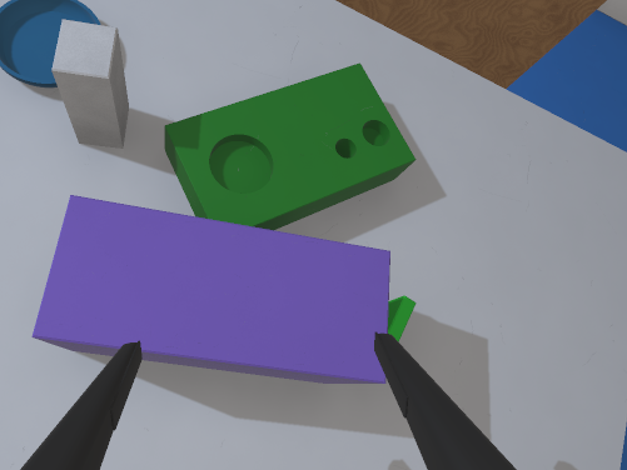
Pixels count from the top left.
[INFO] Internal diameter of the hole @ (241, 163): 4 centimetres
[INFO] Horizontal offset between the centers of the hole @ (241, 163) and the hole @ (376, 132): 9 centimetres
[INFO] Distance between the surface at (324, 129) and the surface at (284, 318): 14 centimetres
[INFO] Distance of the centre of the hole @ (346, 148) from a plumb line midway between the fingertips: 15 centimetres
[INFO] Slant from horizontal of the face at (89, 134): 90°
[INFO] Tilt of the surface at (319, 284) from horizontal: 0°
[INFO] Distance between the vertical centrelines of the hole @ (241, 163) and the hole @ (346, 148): 7 centimetres
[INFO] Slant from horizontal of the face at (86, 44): 0°
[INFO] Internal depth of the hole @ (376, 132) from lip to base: 1 centimetre
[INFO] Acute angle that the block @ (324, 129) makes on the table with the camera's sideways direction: 28°
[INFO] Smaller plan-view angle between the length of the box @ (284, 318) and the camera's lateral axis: 5°
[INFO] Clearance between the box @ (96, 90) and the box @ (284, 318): 7 centimetres
